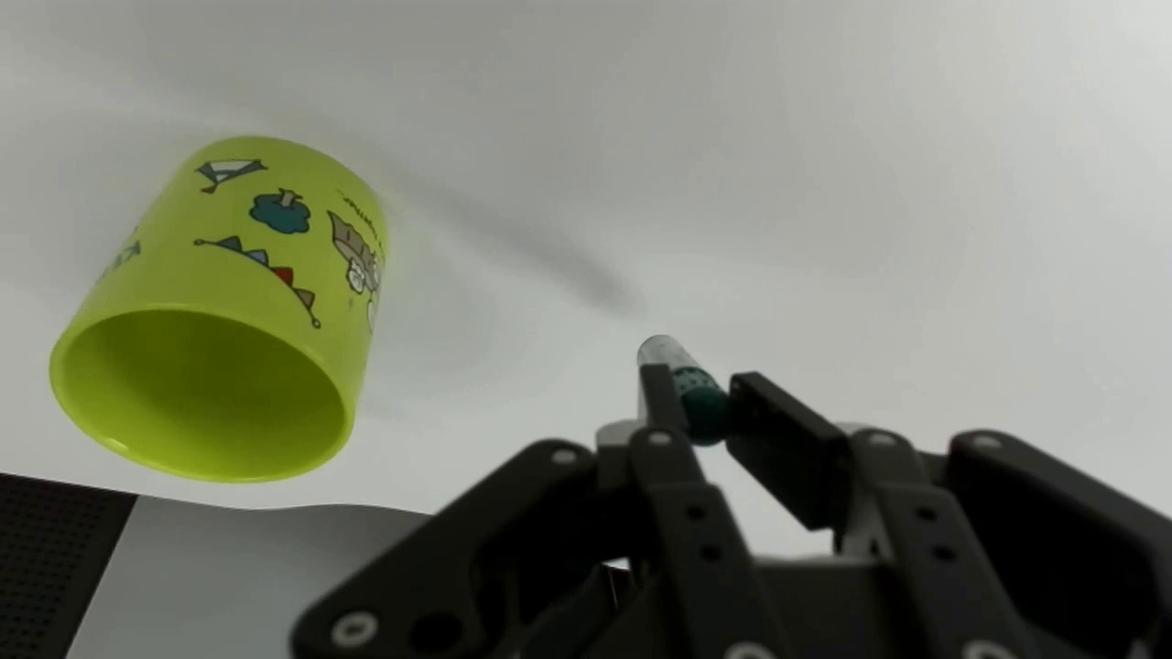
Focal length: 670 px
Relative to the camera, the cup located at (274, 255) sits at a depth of 8 inches.
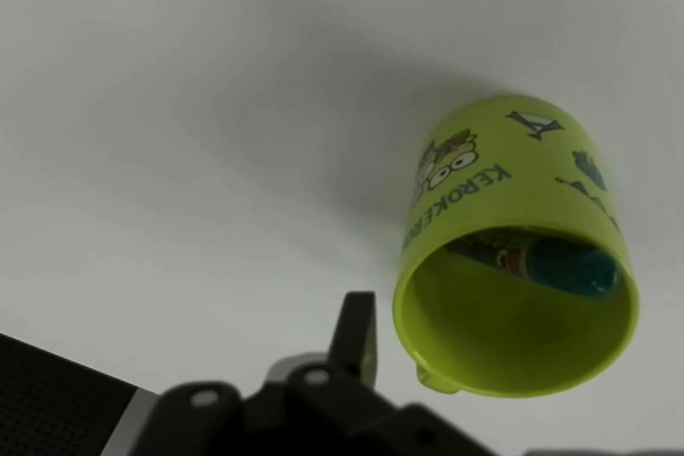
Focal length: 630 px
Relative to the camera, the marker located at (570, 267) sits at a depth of 8 inches.
